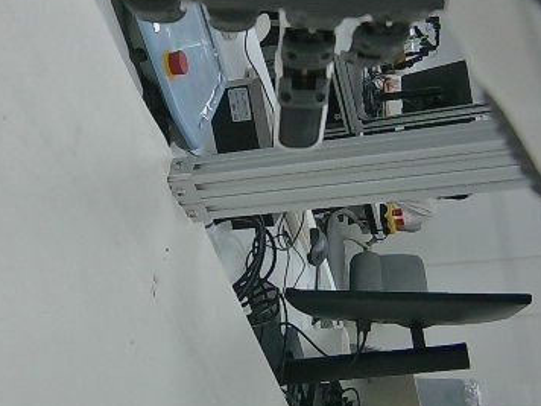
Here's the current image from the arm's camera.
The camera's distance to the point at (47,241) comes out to 44.4 cm.
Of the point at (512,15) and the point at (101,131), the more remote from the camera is the point at (101,131).
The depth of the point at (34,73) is 44.8 cm.
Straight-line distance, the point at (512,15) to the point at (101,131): 48.0 cm.
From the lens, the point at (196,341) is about 67.1 cm away.
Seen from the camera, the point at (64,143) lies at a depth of 47.5 cm.
